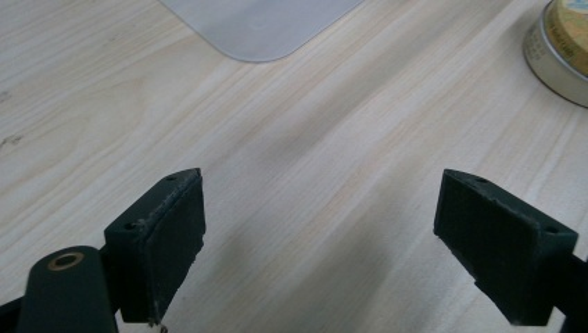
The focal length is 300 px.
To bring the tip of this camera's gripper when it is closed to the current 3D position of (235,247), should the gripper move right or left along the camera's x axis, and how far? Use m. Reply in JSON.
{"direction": "left", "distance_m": 0.033}

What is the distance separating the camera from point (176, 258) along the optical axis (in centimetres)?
7.5

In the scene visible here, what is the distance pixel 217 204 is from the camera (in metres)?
0.127

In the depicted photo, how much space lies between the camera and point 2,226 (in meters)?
0.120

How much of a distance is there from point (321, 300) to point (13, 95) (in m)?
0.172

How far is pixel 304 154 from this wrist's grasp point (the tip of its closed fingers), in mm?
28

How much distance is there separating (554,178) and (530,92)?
48mm

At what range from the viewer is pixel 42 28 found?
16.2cm

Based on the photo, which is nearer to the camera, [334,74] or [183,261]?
[183,261]

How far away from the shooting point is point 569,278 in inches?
2.39

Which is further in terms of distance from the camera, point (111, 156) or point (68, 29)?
point (68, 29)

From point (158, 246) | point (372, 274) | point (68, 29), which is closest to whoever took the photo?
point (158, 246)

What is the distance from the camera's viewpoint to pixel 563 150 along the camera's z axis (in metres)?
0.143

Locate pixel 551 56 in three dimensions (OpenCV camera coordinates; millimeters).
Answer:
(128, -55, 149)

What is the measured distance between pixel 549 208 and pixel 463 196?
0.083m

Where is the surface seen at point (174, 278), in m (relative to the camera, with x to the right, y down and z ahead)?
(-0.030, 0.027, 0.074)

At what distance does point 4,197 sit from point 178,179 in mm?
97

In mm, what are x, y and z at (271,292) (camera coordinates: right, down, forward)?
(-9, 48, 114)

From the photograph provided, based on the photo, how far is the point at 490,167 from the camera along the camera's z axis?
0.453ft

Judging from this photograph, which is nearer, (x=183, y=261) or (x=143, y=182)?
(x=183, y=261)

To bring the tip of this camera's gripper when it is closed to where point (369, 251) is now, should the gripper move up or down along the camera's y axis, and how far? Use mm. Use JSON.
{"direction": "down", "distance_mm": 27}

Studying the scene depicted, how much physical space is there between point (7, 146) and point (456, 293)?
0.660ft

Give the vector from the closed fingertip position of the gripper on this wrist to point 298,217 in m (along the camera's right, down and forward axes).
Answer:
(-0.008, 0.014, 0.012)

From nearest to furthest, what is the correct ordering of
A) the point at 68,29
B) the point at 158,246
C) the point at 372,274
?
1. the point at 158,246
2. the point at 372,274
3. the point at 68,29

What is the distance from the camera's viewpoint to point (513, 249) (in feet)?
0.221

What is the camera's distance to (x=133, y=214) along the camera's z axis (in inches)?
2.66

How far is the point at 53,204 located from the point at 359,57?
15.9 centimetres
